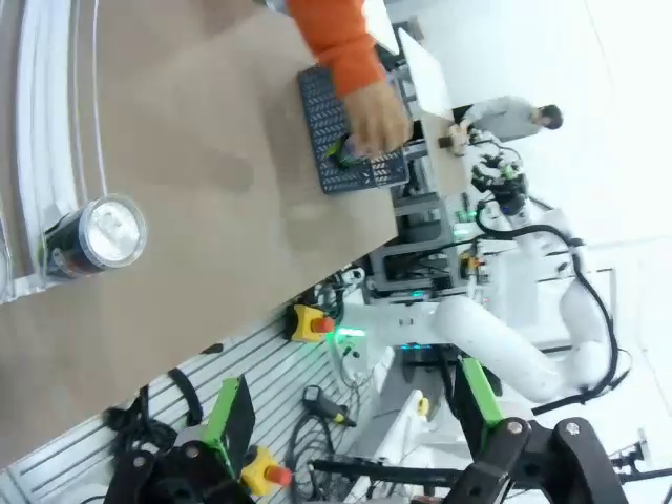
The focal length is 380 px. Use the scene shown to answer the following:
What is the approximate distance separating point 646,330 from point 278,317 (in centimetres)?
426.1

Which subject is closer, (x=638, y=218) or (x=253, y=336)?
(x=253, y=336)

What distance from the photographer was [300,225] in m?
0.715

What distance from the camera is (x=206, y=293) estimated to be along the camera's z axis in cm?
49.9

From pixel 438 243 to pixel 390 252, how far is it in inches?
14.62

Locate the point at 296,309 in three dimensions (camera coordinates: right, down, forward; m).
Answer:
(-0.091, 0.114, 0.845)

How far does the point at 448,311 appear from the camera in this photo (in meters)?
0.850

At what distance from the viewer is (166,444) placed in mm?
510

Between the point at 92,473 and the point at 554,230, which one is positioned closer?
the point at 92,473

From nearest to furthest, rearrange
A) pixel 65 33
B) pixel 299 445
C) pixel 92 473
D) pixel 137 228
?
pixel 137 228 < pixel 65 33 < pixel 92 473 < pixel 299 445

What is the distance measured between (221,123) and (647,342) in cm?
459.2

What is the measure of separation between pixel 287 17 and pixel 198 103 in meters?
0.396

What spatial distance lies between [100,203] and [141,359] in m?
0.230

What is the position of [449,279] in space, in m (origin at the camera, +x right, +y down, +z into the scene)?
(0.830, 0.160, 2.739)

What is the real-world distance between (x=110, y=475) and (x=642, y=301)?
454.5cm

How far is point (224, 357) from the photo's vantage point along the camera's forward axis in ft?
2.251

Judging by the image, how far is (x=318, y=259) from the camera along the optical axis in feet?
2.481

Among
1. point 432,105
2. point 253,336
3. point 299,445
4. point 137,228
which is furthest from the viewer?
point 432,105

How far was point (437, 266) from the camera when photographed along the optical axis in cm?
278.2

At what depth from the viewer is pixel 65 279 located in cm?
30.5

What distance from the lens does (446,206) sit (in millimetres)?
2486

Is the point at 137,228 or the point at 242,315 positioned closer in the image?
the point at 137,228

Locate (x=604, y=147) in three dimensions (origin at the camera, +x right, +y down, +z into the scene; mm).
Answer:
(2781, -1154, 3182)
